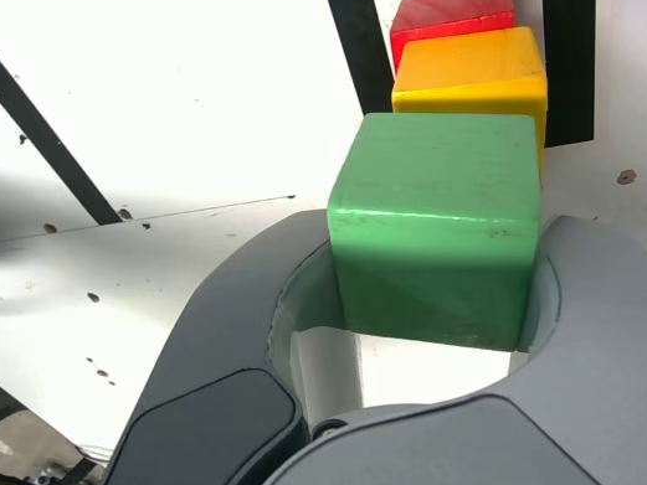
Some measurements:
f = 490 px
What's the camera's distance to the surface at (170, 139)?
Approximately 10.2 inches.
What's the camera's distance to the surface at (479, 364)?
Approximately 12.9 inches.
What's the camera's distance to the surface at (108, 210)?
Approximately 12.0 inches.
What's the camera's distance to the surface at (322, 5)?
Approximately 7.8 inches.
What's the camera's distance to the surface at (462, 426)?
Approximately 2.3 inches.
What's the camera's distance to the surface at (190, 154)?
Approximately 10.4 inches.
